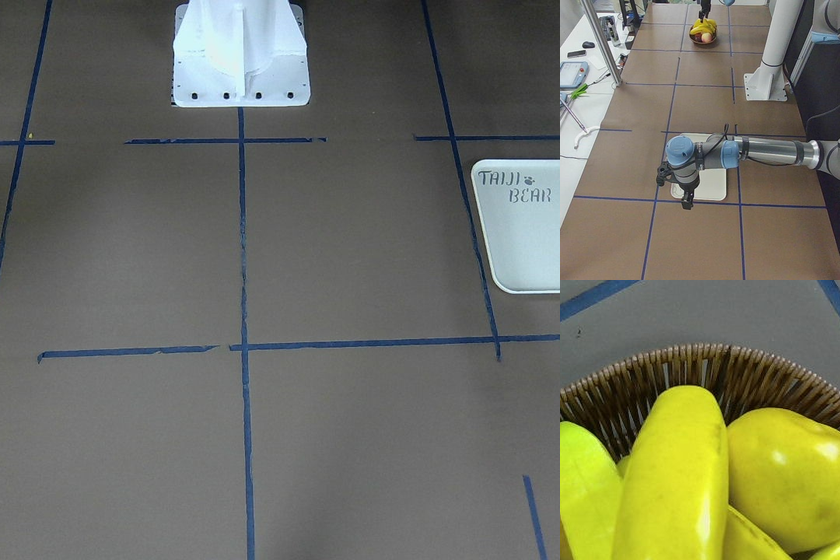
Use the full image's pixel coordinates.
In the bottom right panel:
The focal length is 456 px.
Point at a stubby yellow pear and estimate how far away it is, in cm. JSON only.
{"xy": [795, 479], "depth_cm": 20.4}
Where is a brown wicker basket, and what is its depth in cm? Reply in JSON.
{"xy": [786, 382], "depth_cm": 25.0}
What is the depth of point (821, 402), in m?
0.250
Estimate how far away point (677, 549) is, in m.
0.149
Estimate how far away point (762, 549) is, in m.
0.185
